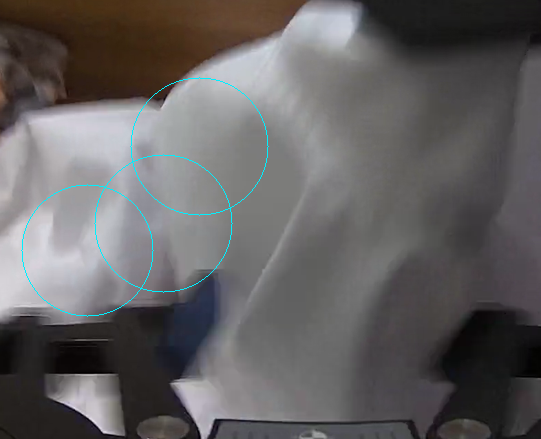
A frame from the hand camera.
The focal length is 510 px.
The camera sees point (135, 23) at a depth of 48cm.
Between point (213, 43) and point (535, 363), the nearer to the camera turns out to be point (535, 363).
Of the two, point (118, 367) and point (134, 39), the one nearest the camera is point (118, 367).
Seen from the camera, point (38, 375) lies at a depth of 8cm.
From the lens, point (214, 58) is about 53cm away.
